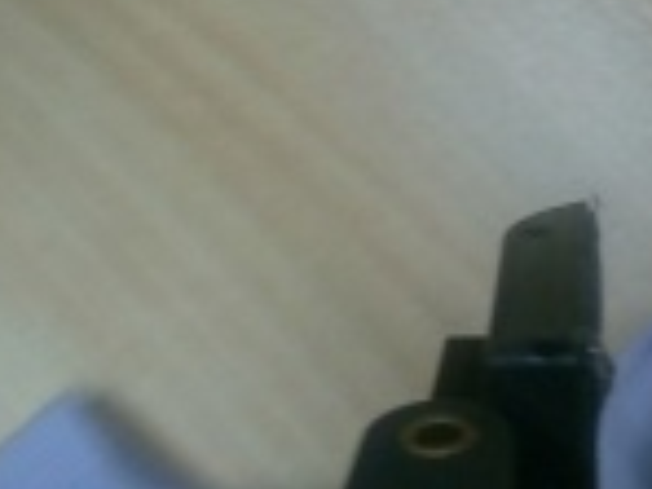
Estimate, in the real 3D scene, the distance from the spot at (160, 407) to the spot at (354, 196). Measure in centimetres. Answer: 4.3 centimetres.
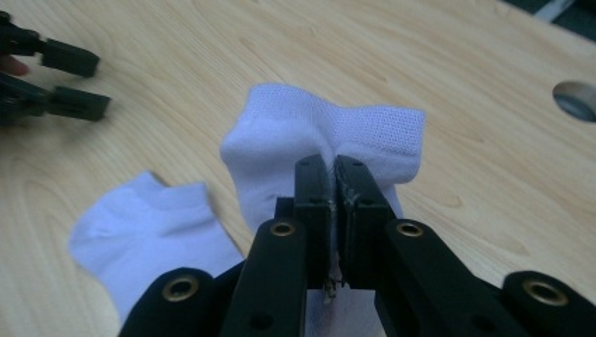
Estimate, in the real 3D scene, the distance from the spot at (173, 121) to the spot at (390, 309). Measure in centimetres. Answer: 24.4 centimetres.
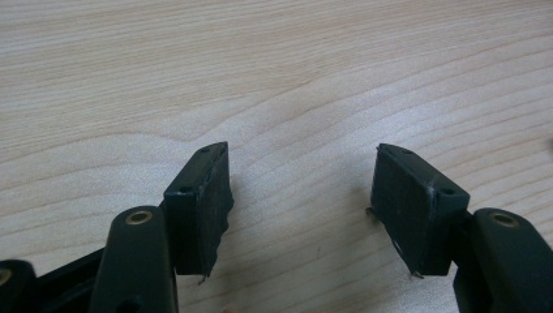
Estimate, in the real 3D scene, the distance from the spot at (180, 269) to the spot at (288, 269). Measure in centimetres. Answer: 4.1 centimetres.
